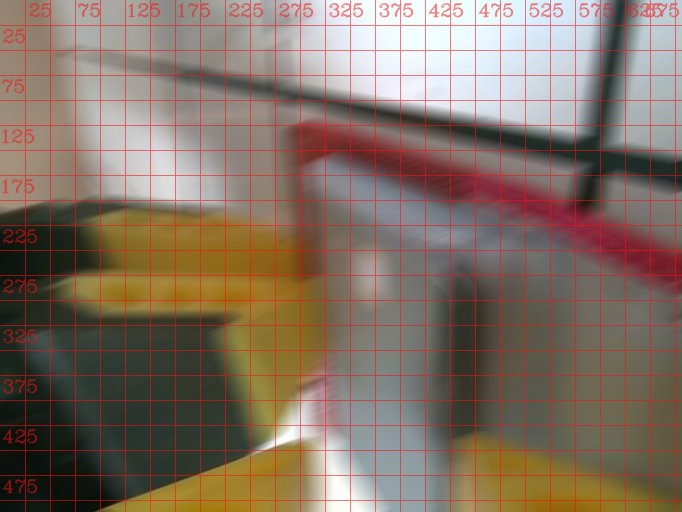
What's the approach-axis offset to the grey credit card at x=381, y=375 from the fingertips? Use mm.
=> 25 millimeters
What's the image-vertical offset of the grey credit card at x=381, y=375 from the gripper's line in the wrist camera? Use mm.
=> 1 millimeter up
